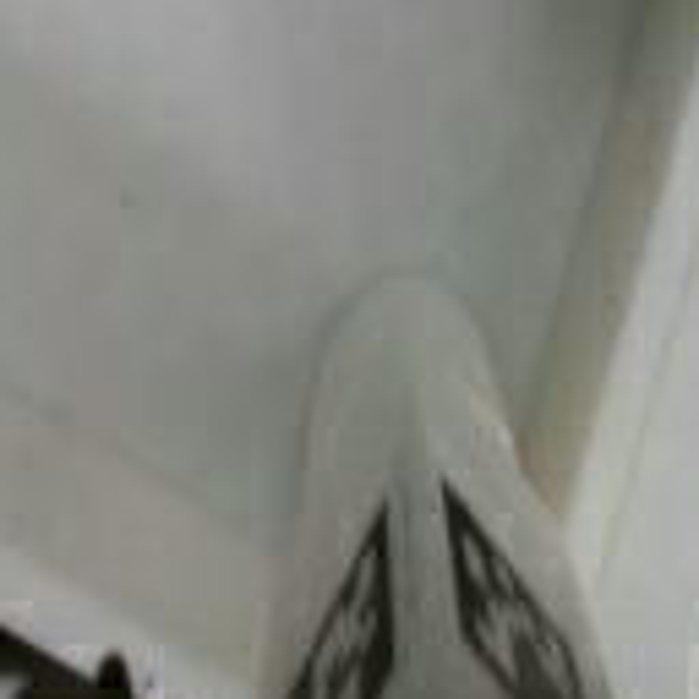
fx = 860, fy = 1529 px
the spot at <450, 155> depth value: 5.5 inches
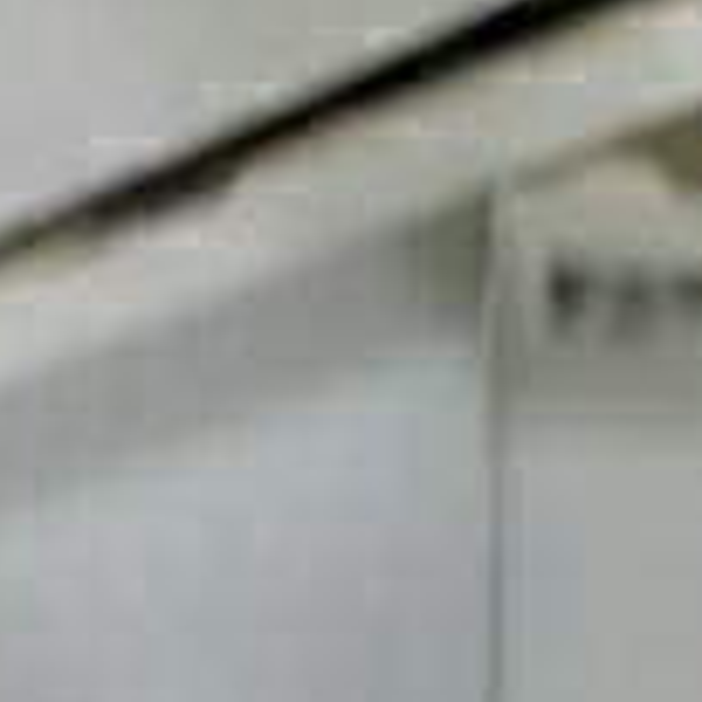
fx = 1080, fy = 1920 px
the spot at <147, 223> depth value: 6.0 inches
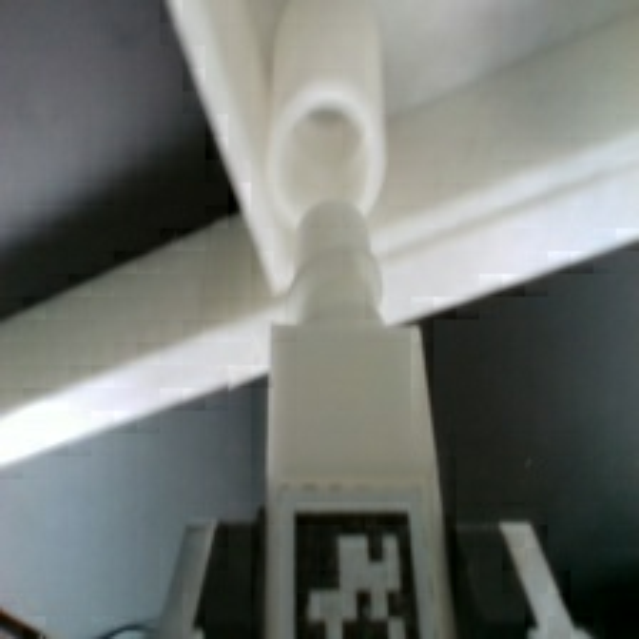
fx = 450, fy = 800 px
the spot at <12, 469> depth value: 11.0 inches
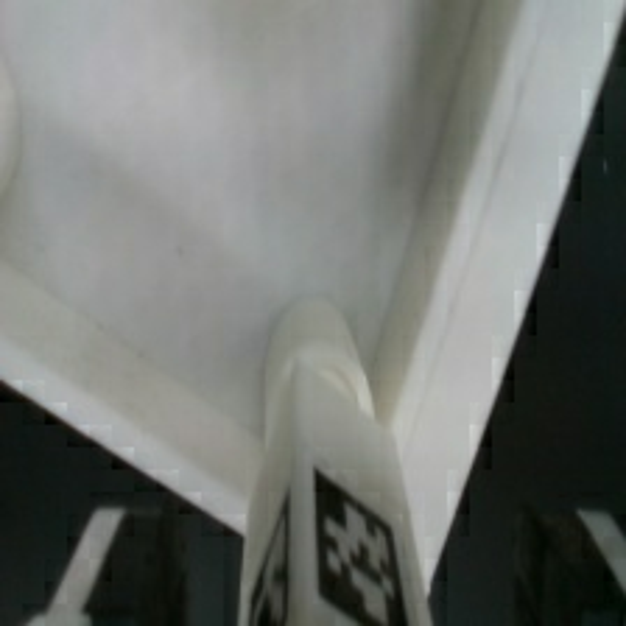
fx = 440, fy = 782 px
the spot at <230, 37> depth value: 5.3 inches
